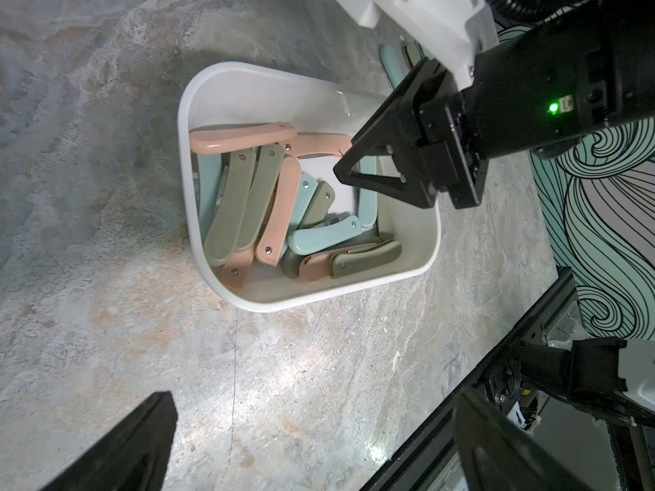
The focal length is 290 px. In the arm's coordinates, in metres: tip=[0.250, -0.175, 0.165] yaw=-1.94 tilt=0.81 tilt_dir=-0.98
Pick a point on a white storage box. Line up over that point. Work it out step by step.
White storage box: at (236, 93)
Going straight down, the gripper lands at: (211, 339)
Error right in the picture ≈ 0.001 m
Error up in the picture ≈ 0.175 m
Picture right, in the arm's axes = (cos(yaw), sin(yaw)) = (cos(-1.94), sin(-1.94)) = (-0.361, -0.933)
Picture up, in the arm's axes = (-sin(yaw), cos(yaw)) = (0.933, -0.361)
Move = error right × picture right + error up × picture up = 0.001 × (-0.361, -0.933) + 0.175 × (0.933, -0.361) = (0.163, -0.064) m
Target = tip + move = (0.250, -0.175) + (0.163, -0.064) = (0.413, -0.239) m
Distance to move = √(0.163² + (-0.064)²) = 0.175 m
Lined up before moving (within 0.02 m)? 0.175 ≥ 0.02, so no
